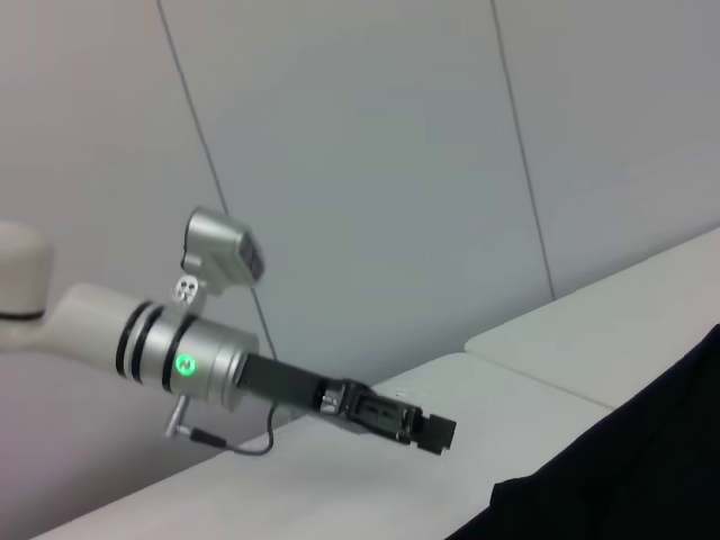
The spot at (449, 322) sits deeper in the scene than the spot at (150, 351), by 43cm.
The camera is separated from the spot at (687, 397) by 58cm.
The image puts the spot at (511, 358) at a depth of 78cm.
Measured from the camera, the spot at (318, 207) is 82cm away.
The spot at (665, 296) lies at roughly 82cm from the camera.
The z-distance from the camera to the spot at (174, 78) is 74cm.
